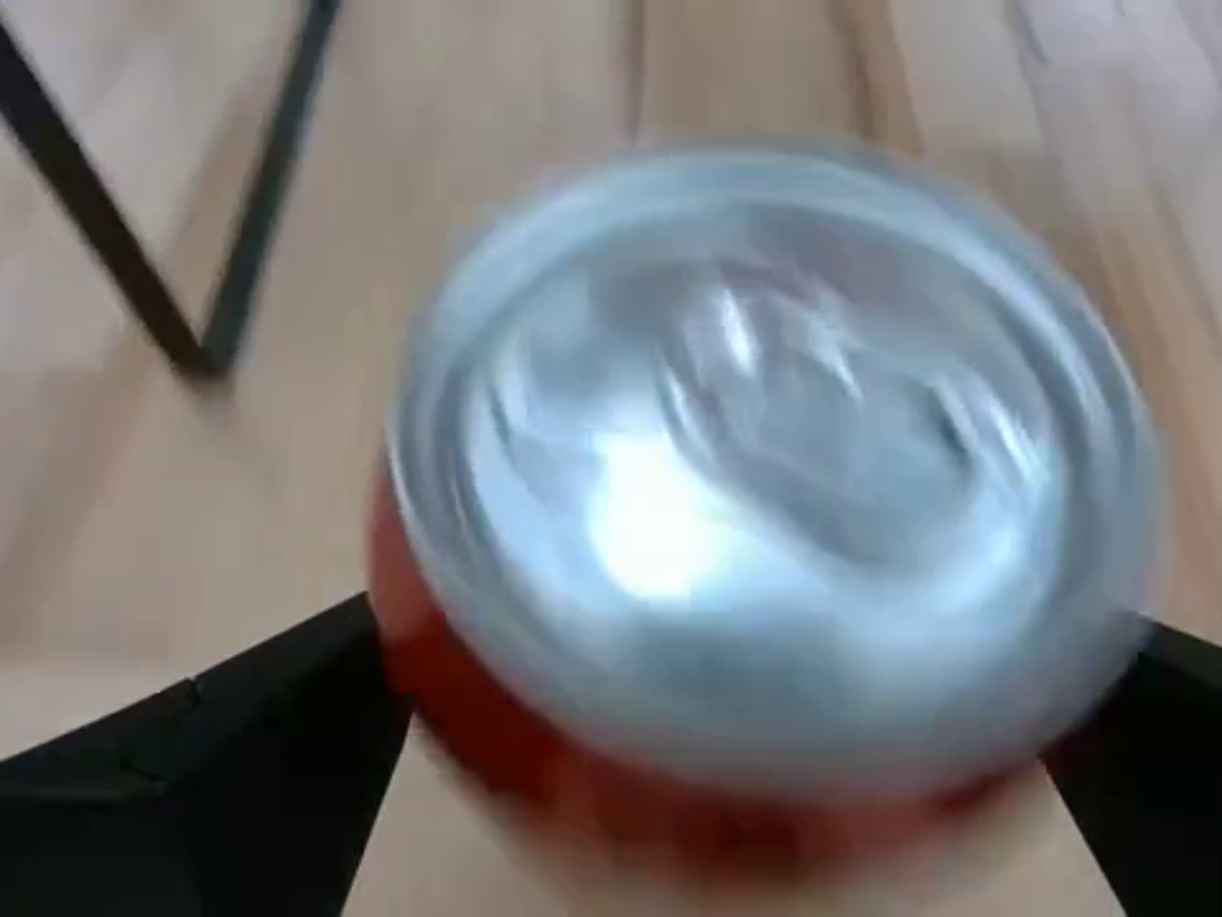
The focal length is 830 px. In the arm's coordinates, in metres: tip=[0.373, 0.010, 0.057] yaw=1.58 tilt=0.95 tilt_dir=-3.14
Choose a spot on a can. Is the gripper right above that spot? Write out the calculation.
Can: pixel (765, 513)
Where the gripper would land: (723, 601)
Error right in the image ≈ 0.000 m
Error up in the image ≈ -0.008 m (as if seen from straight overhead; perspective puts the point's pixel above the landing spot)
Image right, in the arm's axes = (cos(yaw), sin(yaw)) = (cos(1.58), sin(1.58)) = (-0.009, 1.000)
Image up, in the arm's axes = (-sin(yaw), cos(yaw)) = (-1.000, -0.009)
Move = error right * image right + error up * image up = 0.000 * (-0.009, 1.000) + (-0.008) * (-1.000, -0.009) = (0.008, 0.000) m
New position = tip + move = (0.373, 0.010) + (0.008, 0.000) = (0.381, 0.010) m
Distance to move = sqrt(0.008^2 + 0.000^2) = 0.008 m
Lined up (within 0.02 m)? 0.008 < 0.02, so yes
